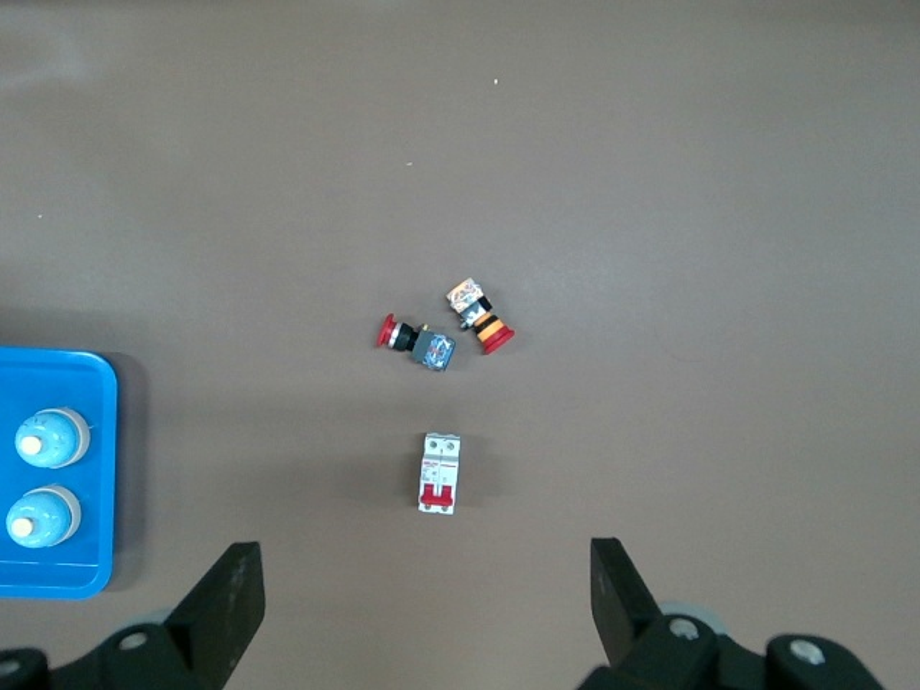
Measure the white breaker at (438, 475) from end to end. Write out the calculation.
Actual size ≈ 7.7 cm
Edge pixels: (435, 514), (442, 435)
Size in pixels = sqrt((442 - 435)^2 + (514 - 435)^2) = 79 px
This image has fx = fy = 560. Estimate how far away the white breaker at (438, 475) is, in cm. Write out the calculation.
Depth = focal length * actual size / size in pixels = 560 * 7.7 / 79 = 54.6 cm
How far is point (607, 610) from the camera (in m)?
0.132
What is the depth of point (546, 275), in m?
0.599
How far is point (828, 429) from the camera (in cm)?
60.3
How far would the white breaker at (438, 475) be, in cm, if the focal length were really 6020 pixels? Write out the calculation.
Depth = focal length * actual size / size in pixels = 6020 * 7.7 / 79 = 586.8 cm
